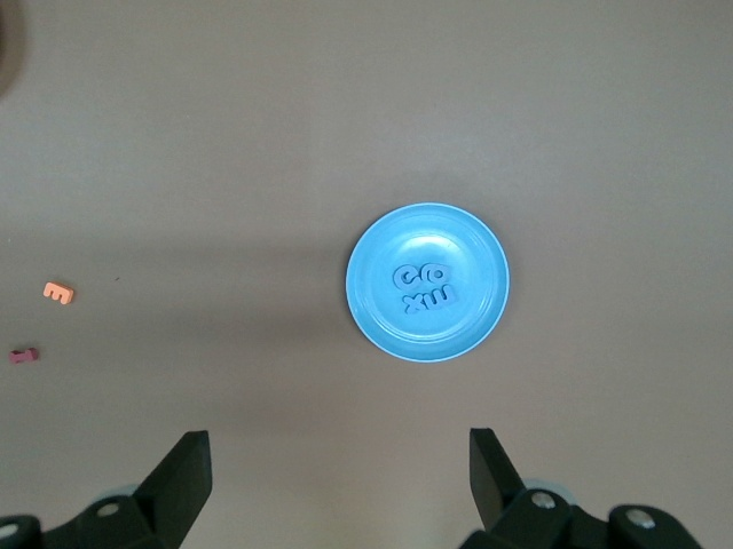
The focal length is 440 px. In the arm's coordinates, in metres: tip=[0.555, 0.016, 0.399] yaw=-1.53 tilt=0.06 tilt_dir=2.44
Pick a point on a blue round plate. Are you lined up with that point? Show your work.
Blue round plate: pixel (428, 269)
Spot straight below the gripper: (370, 273)
Error right in the picture ≈ 0.073 m
Error up in the picture ≈ 0.005 m
Picture right, in the arm's axes = (cos(yaw), sin(yaw)) = (cos(-1.53), sin(-1.53)) = (0.041, -0.999)
Picture up, in the arm's axes = (-sin(yaw), cos(yaw)) = (0.999, 0.041)
Move = error right · picture right + error up · picture up = 0.073 · (0.041, -0.999) + 0.005 · (0.999, 0.041) = (0.008, -0.073) m
Goal = tip + move = (0.555, 0.016) + (0.008, -0.073) = (0.563, -0.057) m
Distance to move = √(0.008² + (-0.073)²) = 0.073 m
Lined up (within 0.02 m)? 0.073 ≥ 0.02, so no
